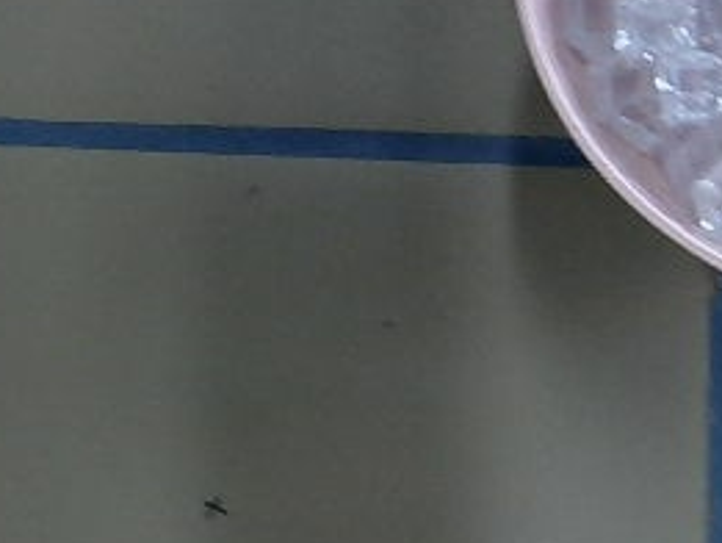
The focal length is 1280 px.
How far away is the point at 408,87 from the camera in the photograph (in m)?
0.442

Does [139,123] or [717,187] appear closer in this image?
[717,187]

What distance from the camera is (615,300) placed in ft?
1.423

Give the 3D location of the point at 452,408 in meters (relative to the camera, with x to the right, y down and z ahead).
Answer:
(0.030, 0.045, 0.440)

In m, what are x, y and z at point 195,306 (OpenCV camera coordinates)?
(-0.058, 0.012, 0.450)

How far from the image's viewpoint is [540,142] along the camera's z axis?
43.6 centimetres

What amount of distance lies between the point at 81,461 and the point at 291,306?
91 millimetres

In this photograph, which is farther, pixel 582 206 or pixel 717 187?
pixel 582 206

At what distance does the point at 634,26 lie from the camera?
1.230 ft

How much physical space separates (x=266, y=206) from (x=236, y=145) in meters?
0.024

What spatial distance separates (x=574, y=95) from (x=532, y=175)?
0.256ft

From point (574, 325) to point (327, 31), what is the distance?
131 millimetres

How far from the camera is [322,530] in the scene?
1.458ft

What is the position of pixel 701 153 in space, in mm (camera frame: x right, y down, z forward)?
(100, -35, 377)

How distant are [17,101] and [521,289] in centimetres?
19.2

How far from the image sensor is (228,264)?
0.449m

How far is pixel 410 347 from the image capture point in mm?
442

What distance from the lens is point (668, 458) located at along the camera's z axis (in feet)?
1.416

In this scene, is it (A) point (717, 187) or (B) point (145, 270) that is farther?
(B) point (145, 270)

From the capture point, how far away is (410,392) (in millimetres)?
442

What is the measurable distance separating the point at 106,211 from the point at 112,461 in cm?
8.6
